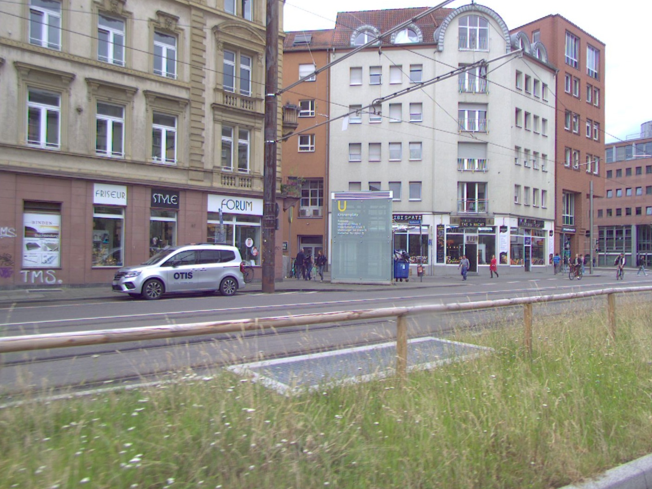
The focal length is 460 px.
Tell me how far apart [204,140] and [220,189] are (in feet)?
7.37

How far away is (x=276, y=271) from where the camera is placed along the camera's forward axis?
22800 millimetres

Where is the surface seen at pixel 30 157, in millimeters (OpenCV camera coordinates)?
(-10781, -3029, 16314)

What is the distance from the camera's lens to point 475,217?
35798mm

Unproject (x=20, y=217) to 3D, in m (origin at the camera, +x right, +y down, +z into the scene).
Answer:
(-11.08, -0.93, 16.18)

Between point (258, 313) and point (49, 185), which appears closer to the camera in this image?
point (258, 313)

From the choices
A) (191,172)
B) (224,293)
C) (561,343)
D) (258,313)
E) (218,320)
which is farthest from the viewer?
(191,172)

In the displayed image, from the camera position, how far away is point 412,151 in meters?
36.4

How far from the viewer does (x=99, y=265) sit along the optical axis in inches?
698

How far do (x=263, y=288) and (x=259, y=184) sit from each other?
246 inches

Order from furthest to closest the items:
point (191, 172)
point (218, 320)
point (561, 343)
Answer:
point (191, 172), point (218, 320), point (561, 343)

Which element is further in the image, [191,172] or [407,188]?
[407,188]

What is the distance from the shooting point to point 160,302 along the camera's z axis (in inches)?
483

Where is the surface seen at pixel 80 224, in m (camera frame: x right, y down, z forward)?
(-9.47, -0.75, 17.27)

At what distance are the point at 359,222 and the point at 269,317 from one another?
44.9ft

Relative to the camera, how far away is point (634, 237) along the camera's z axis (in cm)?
7811

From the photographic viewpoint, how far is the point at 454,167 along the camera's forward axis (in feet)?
117

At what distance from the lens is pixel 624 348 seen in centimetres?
602

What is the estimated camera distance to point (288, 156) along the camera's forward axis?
122ft

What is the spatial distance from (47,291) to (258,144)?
11.3 meters

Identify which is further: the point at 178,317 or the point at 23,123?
the point at 23,123

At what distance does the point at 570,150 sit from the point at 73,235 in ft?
143

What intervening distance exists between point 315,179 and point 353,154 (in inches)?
148
